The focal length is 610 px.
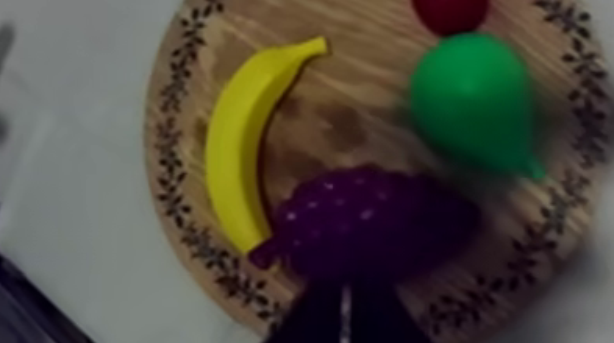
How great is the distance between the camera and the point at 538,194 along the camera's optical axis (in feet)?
1.079

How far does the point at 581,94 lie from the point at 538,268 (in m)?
0.104

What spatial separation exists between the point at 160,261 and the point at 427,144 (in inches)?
8.02

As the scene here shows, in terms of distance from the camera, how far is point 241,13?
409 millimetres

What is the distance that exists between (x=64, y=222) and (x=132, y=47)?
14.7 cm

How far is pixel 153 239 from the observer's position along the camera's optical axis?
42.5cm

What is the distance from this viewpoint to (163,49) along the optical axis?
0.423 m

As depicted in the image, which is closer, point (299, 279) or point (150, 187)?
point (299, 279)

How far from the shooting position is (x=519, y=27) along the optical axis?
13.38 inches

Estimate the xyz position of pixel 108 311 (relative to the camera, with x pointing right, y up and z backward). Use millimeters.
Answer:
(-152, -105, -435)

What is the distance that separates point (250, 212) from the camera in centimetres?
36.9

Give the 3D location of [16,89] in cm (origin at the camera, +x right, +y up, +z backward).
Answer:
(-25.8, 7.1, -48.9)

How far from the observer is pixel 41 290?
46.4 centimetres

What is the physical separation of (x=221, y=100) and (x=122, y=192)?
11.9 centimetres

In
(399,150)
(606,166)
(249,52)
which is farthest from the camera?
(249,52)

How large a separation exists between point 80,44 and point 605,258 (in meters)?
0.417

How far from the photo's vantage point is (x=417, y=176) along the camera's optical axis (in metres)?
0.338

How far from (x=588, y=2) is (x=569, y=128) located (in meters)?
0.083

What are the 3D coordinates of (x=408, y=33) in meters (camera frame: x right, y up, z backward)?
(0.063, 0.087, -0.371)

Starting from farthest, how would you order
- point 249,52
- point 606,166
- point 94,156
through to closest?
point 94,156 > point 249,52 > point 606,166

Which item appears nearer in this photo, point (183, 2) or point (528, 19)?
point (528, 19)

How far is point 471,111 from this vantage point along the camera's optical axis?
30.1 cm

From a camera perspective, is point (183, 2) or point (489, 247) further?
point (183, 2)
